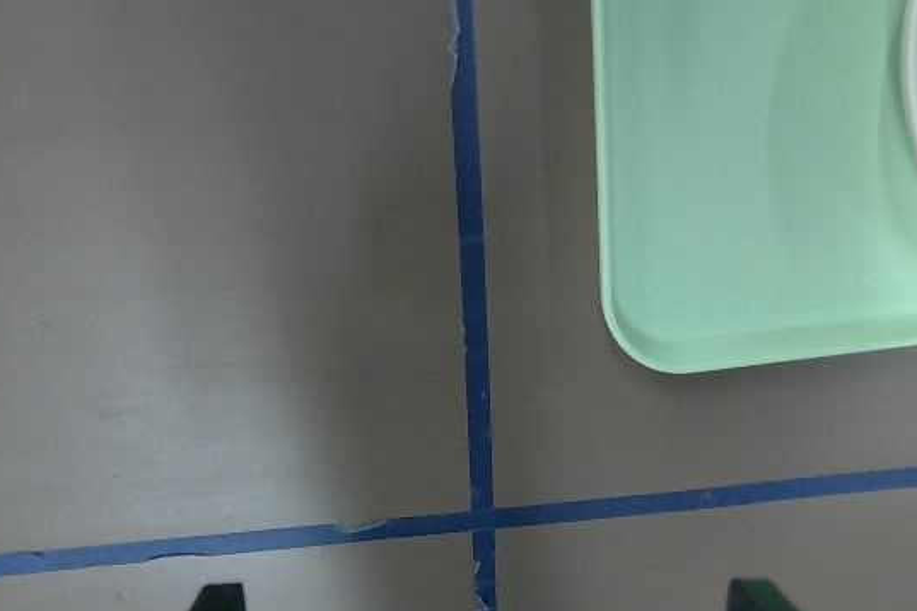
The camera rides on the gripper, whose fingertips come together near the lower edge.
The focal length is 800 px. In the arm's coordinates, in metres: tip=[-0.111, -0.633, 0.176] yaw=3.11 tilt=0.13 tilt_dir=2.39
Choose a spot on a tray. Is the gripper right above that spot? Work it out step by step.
Tray: at (776, 229)
Spot straight below the gripper: (421, 378)
Gap right in the picture ~ 0.144 m
Gap up in the picture ~ 0.057 m
Picture right, in the arm's axes = (cos(yaw), sin(yaw)) = (cos(3.11), sin(3.11)) = (-1.000, 0.032)
Picture up, in the arm's axes = (-sin(yaw), cos(yaw)) = (-0.032, -1.000)
Move = gap right * picture right + gap up * picture up = 0.144 * (-1.000, 0.032) + 0.057 * (-0.032, -1.000) = (-0.146, -0.052) m
Target = tip + move = (-0.111, -0.633) + (-0.146, -0.052) = (-0.257, -0.685) m
Distance to move = sqrt((-0.146)**2 + (-0.052)**2) = 0.155 m
Lined up (within 0.02 m)? 0.155 >= 0.02, so no
